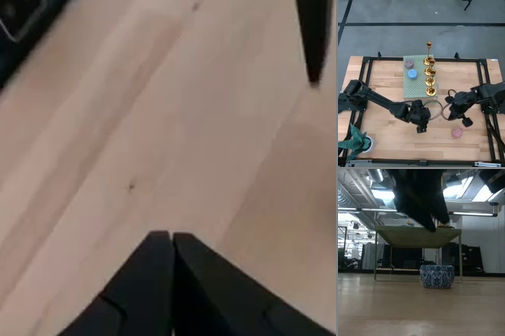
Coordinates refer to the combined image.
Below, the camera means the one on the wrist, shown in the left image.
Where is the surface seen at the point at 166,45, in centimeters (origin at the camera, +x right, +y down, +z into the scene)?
(-0.2, -8.7, 36.4)

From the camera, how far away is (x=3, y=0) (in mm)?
336

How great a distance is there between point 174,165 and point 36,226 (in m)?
0.10

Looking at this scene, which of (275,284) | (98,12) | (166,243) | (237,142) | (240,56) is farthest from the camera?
(98,12)

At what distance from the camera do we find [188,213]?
1.023ft

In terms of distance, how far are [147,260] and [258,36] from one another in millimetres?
298

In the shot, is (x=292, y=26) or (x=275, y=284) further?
(x=292, y=26)

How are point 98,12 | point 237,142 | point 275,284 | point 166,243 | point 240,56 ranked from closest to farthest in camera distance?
point 166,243, point 275,284, point 237,142, point 240,56, point 98,12

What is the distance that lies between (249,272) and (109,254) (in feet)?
0.27

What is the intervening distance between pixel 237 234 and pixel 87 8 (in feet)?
0.68

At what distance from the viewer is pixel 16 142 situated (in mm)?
344

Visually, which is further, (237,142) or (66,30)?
(66,30)

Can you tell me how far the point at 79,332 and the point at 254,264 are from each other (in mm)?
243

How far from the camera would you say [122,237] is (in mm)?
310

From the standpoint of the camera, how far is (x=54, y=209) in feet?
1.05

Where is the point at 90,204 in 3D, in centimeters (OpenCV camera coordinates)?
(-4.9, 2.3, 32.0)

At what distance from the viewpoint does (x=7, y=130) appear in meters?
0.35

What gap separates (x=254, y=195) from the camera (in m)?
0.31

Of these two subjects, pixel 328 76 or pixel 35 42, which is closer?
pixel 328 76

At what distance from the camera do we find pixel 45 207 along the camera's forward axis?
32.2 cm

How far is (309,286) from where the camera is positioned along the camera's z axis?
289 millimetres

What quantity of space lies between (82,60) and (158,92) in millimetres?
63

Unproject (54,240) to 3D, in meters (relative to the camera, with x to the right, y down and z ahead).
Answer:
(-0.071, 0.045, 0.313)
